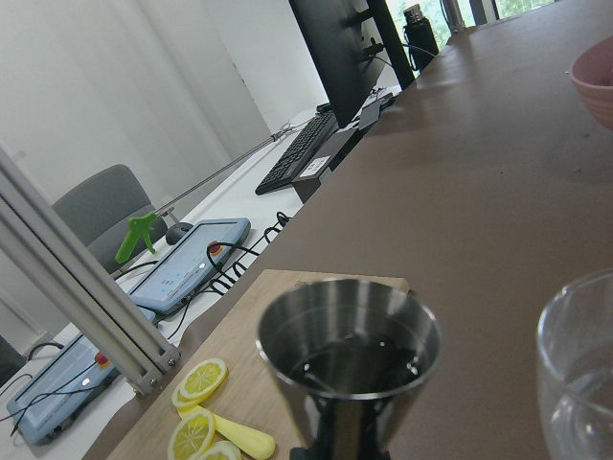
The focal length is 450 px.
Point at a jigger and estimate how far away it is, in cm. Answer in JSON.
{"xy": [350, 347], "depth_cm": 16.6}
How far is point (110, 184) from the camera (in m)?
2.155
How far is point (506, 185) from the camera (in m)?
0.574
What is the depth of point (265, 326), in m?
0.148
